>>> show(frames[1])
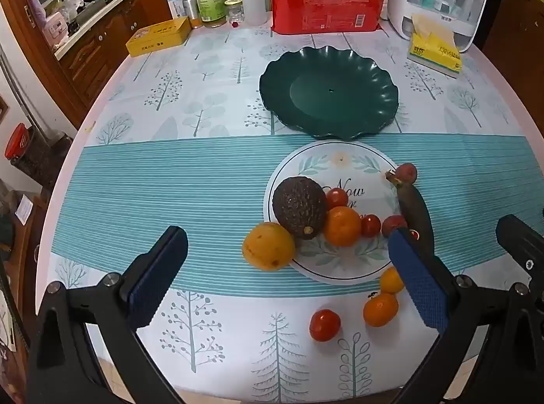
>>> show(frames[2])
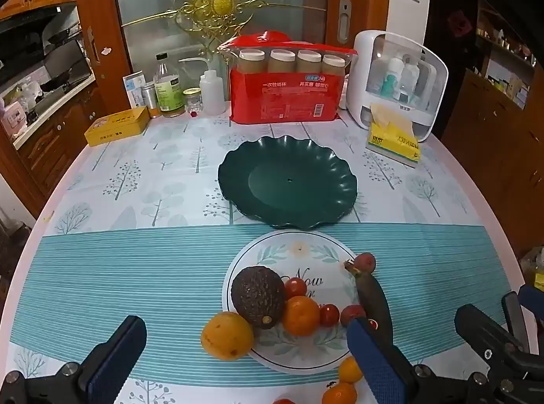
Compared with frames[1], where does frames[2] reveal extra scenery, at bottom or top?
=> top
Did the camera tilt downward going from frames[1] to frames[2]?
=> no
